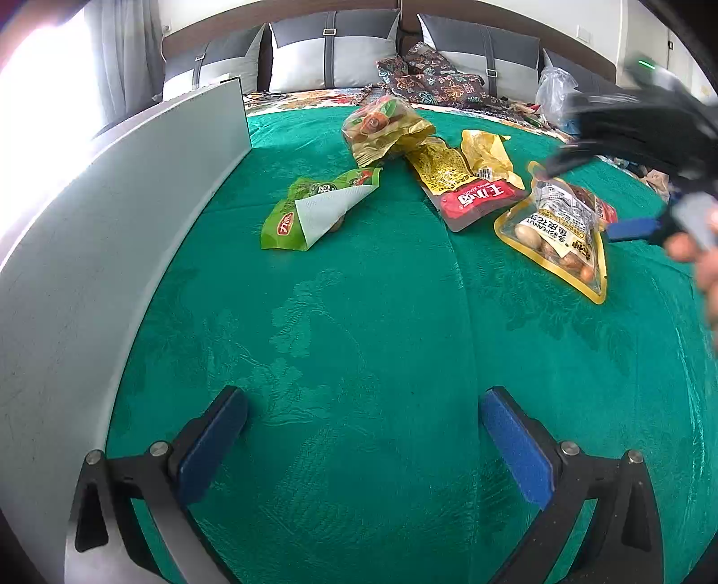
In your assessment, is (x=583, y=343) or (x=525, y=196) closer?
(x=583, y=343)

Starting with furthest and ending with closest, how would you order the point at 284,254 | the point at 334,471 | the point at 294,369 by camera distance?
1. the point at 284,254
2. the point at 294,369
3. the point at 334,471

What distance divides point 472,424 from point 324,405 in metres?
0.063

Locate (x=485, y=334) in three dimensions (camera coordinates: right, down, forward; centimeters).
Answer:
(6.1, 1.3, 12.9)

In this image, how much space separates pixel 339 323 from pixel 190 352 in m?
0.080

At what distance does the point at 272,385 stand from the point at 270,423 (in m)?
0.017

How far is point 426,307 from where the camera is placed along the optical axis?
0.138 meters

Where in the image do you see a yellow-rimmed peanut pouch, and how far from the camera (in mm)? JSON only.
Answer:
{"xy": [560, 234], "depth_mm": 149}

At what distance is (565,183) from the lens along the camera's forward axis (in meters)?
0.206

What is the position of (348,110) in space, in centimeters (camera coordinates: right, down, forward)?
(-2.4, -33.4, 37.9)

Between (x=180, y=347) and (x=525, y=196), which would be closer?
(x=180, y=347)

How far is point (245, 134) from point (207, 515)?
34.2 centimetres

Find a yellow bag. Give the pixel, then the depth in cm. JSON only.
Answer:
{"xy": [485, 152], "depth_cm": 23.1}

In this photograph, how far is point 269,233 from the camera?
0.161 metres

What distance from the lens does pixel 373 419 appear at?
0.346 ft

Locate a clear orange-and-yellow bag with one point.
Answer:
(382,123)

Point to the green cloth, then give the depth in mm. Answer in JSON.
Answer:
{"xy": [359, 337], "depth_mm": 129}

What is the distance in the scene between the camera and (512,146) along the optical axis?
30.4cm

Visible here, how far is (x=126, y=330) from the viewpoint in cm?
11.6

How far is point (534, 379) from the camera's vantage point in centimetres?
11.3

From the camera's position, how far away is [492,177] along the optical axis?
0.650 feet

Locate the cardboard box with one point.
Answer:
(103, 251)

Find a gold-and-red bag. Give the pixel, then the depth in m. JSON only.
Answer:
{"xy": [462, 189], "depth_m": 0.179}
